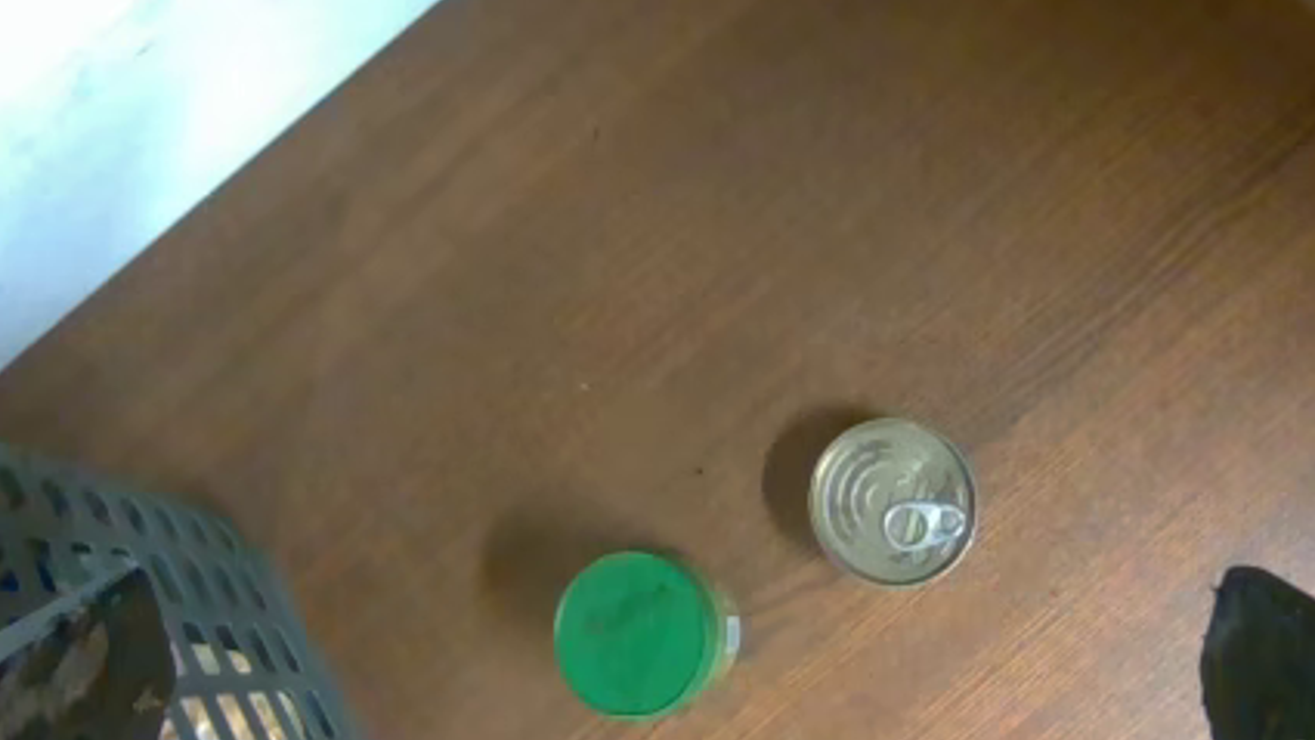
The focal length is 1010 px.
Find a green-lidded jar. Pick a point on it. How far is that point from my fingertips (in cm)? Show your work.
Where the fingertips would meet: pixel (691, 622), depth ≈ 9.5 cm
Green-lidded jar: pixel (645, 630), depth ≈ 41.3 cm
Forward = object depth − fingertip depth = 41.3 − 9.5 = 31.8 cm
Right of the fingertips ≈ -2.0 cm
Down from the fingertips ≈ 12.0 cm
Total distance = √(forward² + right² + down²) = √(31.8² + (-2.0)² + 12.0²) = 34.0 cm
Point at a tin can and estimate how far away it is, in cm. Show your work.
Pixel: (892, 475)
Edges: (885, 419), (898, 585)
Size in pixels = √((898 − 885)² + (585 − 419)²) = 167 px
Actual size ≈ 7.4 cm
Distance = focal length × actual size ÷ size in pixels = 1010 × 7.4 ÷ 167 = 44.8 cm
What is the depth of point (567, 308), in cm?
55.5
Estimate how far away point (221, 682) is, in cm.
41.6
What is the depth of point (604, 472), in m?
0.522
